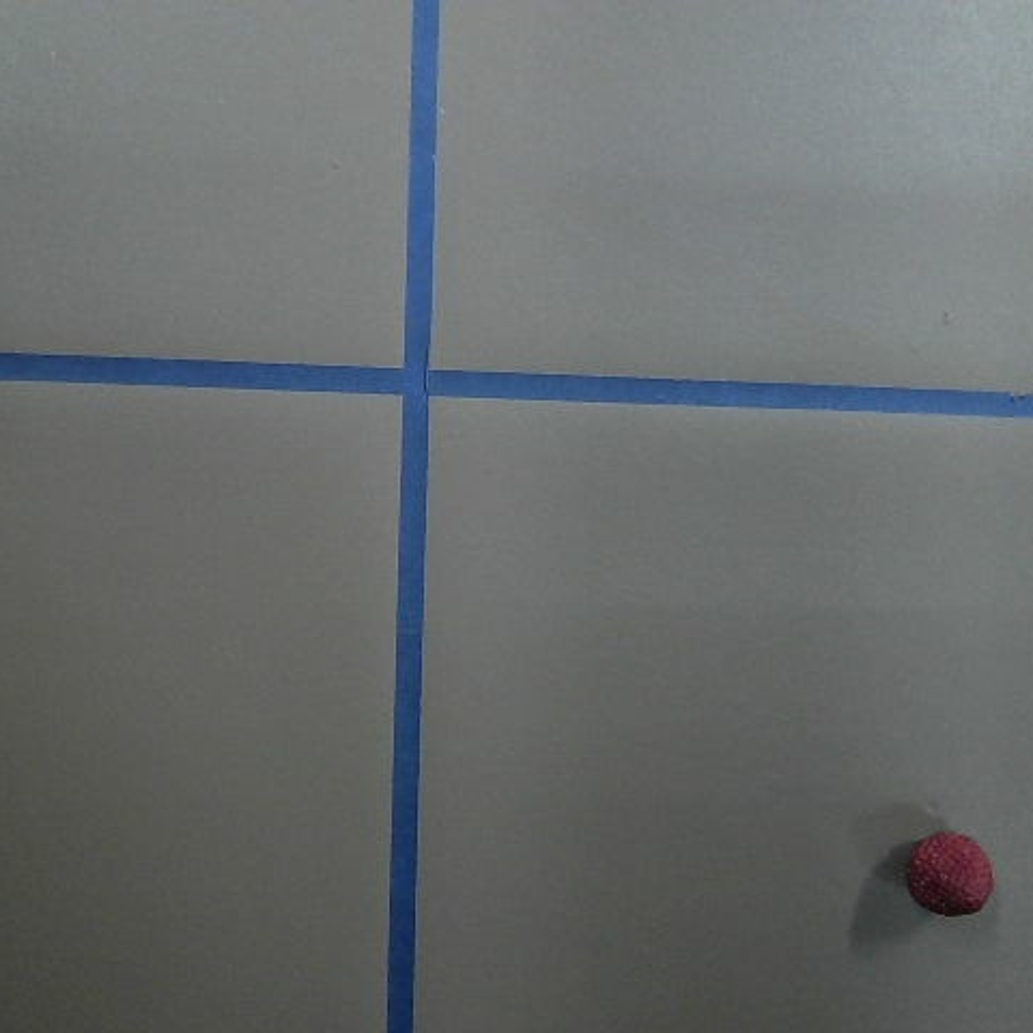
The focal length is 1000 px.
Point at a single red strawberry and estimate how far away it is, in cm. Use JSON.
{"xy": [950, 876], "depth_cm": 36.4}
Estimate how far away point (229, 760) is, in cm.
36.7
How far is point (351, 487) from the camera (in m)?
0.370
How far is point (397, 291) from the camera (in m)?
0.371
